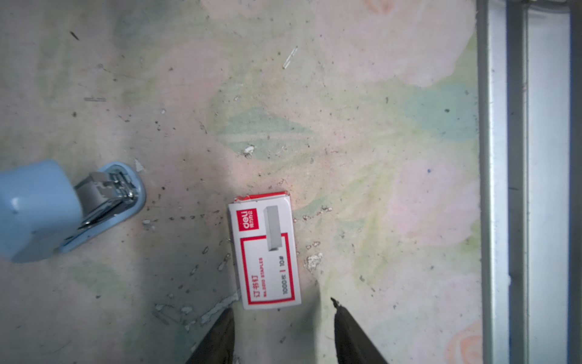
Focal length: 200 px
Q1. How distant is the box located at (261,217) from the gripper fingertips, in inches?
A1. From the end effector fingertips to the box located at (261,217) it is 1.7 inches.

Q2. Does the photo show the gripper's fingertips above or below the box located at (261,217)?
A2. The gripper's fingertips appear below the box located at (261,217) in the photo.

